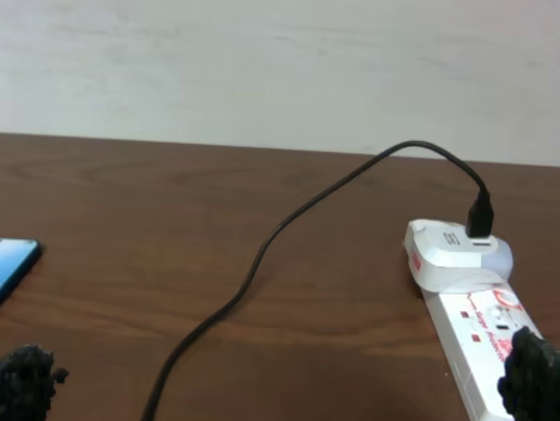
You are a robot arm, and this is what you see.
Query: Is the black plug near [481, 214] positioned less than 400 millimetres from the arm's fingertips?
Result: Yes.
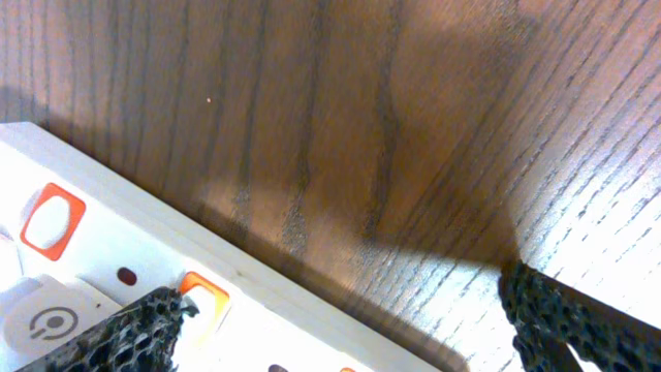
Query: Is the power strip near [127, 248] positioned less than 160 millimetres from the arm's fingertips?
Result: Yes.
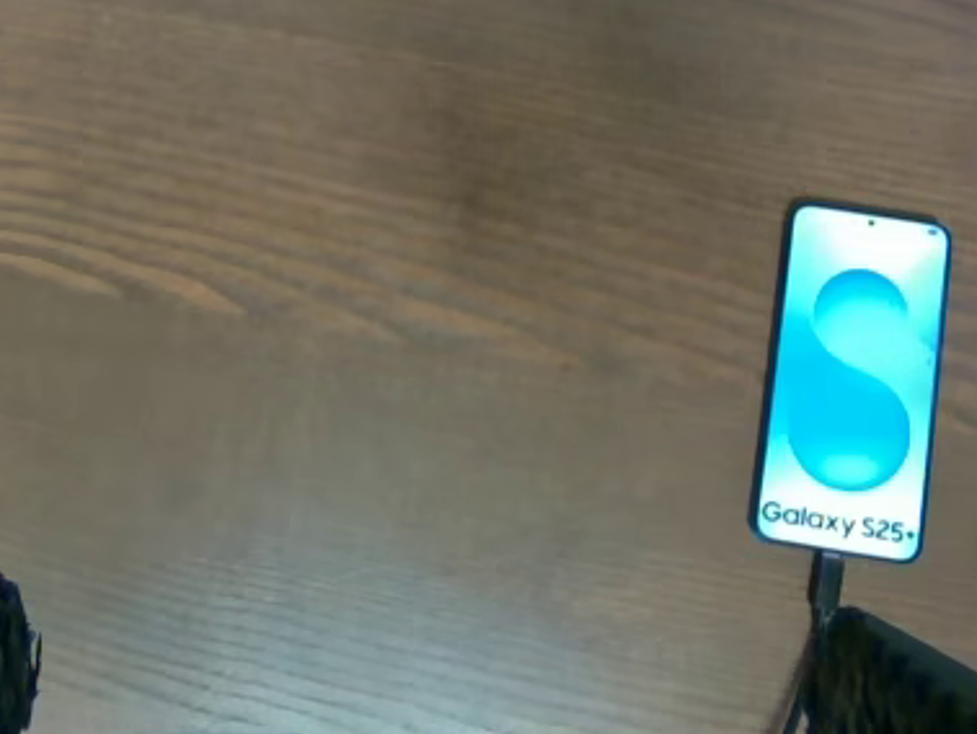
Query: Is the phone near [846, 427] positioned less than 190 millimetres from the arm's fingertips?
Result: No.
